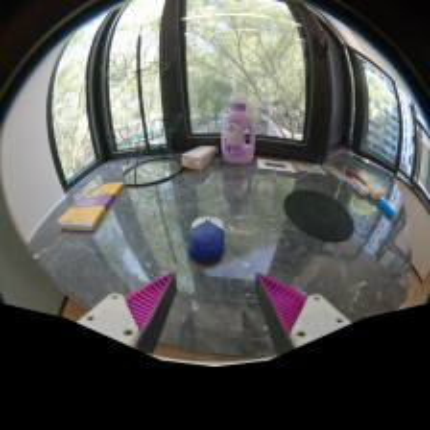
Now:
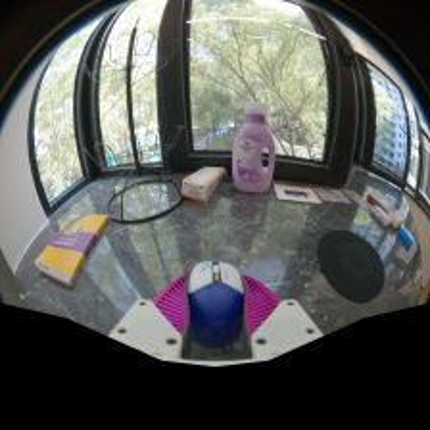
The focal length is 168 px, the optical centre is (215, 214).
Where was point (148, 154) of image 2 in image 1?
[152, 140]
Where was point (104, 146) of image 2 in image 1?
[115, 131]
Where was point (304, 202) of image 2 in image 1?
[280, 171]
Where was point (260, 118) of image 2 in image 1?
[241, 106]
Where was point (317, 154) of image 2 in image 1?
[297, 135]
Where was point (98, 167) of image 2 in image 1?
[110, 151]
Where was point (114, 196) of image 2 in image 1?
[126, 171]
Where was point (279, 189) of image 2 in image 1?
[260, 161]
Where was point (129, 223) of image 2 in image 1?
[140, 186]
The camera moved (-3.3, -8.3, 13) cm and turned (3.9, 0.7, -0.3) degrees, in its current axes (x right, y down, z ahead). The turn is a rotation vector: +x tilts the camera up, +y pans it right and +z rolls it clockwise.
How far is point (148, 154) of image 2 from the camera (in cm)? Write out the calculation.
In image 1: (152, 140)
Lens distortion: too large to triangulate
Estimated depth ≈ 63.8 cm
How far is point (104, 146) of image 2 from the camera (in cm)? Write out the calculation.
In image 1: (115, 131)
Lens distortion: too large to triangulate
Estimated depth ≈ 65.7 cm
